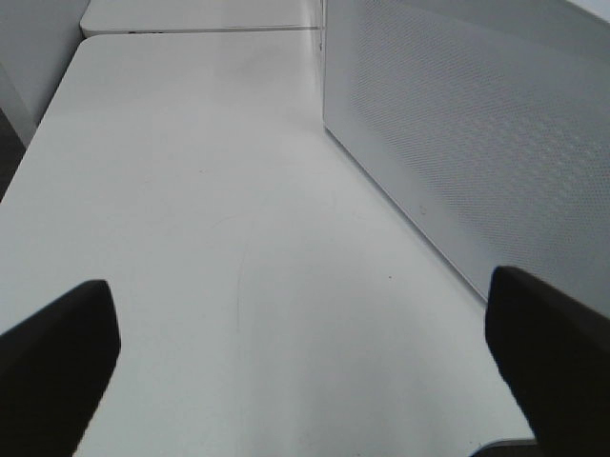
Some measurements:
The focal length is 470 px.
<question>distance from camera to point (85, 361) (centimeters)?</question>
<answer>10.5 cm</answer>
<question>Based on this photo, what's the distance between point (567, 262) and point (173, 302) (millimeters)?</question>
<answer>302 mm</answer>
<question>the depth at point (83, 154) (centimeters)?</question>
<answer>53.3 cm</answer>
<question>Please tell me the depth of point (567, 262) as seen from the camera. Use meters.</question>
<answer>0.299 m</answer>
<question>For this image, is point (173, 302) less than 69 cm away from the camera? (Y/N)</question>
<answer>Y</answer>
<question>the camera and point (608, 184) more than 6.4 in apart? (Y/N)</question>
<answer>Y</answer>
